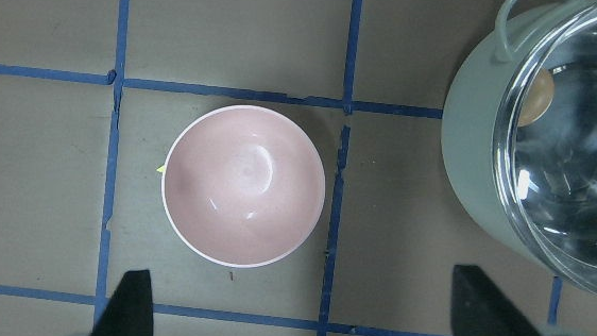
### In tool terms, how much left/right and up/down until the tool tip points at the pot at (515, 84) (cm)? A rough figure will do. Spell it out.
Right eighteen centimetres and up five centimetres

### How far away along the pointing direction is the lid from the gripper fingertips (cm)? A rough figure will do. Spell it out.
Thirty-one centimetres

### How far to the left or right of where the gripper is pointing is the lid (cm)? A rough figure will do. Spell it out.
Right twenty-six centimetres

### How deep is the pot relative to the fingertips, in the gripper's pointing direction (cm)? A rough figure will do. Spell it out.
Twenty-two centimetres

